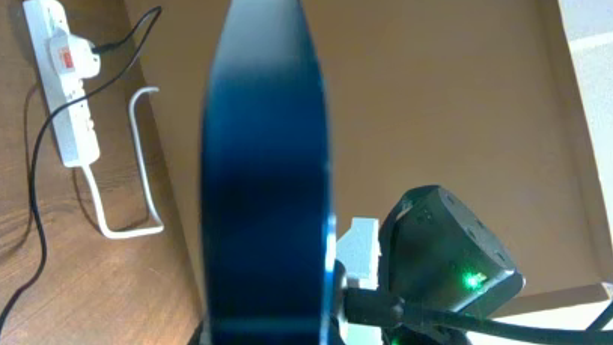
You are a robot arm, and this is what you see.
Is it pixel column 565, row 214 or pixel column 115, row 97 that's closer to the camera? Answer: pixel column 115, row 97
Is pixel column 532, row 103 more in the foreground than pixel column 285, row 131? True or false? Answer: false
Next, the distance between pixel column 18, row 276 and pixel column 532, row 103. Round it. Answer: approx. 0.88 metres
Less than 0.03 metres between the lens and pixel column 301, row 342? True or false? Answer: false
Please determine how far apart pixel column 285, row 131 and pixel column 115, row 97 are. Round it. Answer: approx. 0.79 metres
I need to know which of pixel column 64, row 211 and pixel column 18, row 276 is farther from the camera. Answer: pixel column 64, row 211
